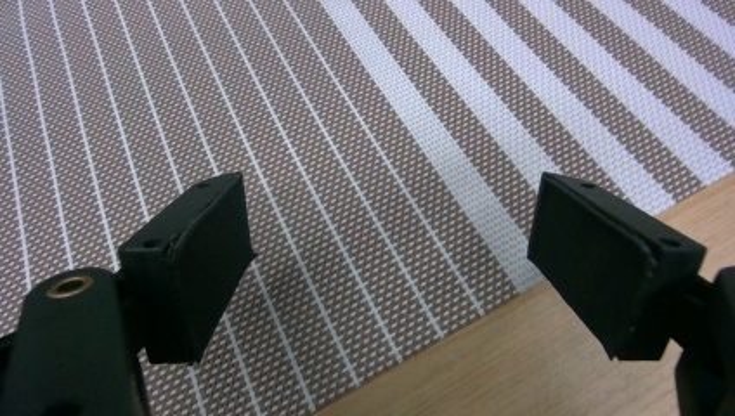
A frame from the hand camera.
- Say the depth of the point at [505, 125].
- 12.4cm, roughly.
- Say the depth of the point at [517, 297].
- 10.2cm, roughly.
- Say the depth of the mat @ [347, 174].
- 12.0cm, roughly.
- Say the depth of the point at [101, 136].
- 13.2cm, roughly.
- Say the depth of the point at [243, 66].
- 14.1cm, roughly.
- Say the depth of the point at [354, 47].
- 14.1cm, roughly.
